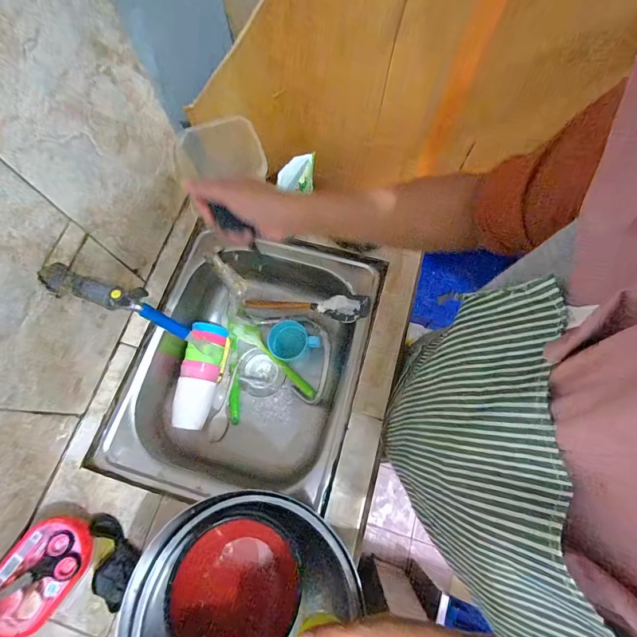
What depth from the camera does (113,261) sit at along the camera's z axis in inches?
21.89

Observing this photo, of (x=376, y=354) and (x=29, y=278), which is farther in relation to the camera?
(x=376, y=354)

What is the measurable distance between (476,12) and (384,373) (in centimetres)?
58.1

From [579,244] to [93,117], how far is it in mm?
548

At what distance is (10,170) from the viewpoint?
37.1 cm

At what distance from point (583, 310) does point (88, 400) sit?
0.680 metres

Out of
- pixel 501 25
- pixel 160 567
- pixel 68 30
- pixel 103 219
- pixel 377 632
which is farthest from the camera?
pixel 501 25

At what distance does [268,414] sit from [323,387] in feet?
0.428

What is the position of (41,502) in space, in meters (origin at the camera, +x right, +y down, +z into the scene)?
(-0.437, 0.291, 0.551)

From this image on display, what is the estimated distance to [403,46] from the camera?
0.547 m

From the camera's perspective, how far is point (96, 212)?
50.0 centimetres

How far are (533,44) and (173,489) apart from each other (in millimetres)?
968

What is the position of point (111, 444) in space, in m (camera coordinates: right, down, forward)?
(-0.350, 0.212, 0.590)

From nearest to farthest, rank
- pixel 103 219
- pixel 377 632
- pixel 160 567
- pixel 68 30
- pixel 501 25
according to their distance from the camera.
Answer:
pixel 377 632, pixel 68 30, pixel 160 567, pixel 103 219, pixel 501 25

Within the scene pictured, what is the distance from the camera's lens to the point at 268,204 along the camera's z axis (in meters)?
0.392

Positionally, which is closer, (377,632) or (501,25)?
(377,632)

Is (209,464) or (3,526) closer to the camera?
(3,526)

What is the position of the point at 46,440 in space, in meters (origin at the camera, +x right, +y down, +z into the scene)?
(-0.405, 0.182, 0.519)

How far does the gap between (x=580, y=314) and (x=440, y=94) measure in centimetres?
64.3

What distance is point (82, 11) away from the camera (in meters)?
0.398

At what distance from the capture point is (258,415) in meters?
0.737

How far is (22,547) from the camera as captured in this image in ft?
1.596

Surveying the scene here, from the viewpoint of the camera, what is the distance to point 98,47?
430 millimetres
